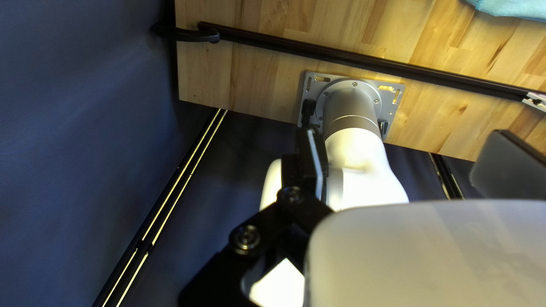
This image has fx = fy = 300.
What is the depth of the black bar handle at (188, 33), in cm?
52.5
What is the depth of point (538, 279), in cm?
6.1
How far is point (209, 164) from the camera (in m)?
0.853
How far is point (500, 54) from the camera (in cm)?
49.6
